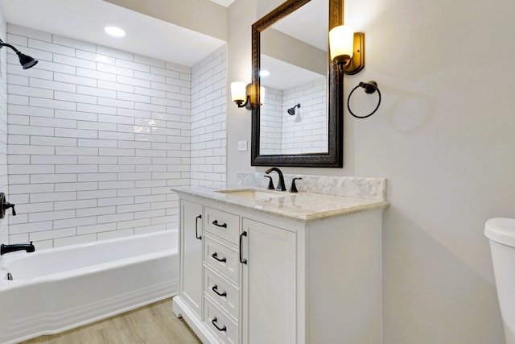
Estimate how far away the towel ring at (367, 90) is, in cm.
137.4
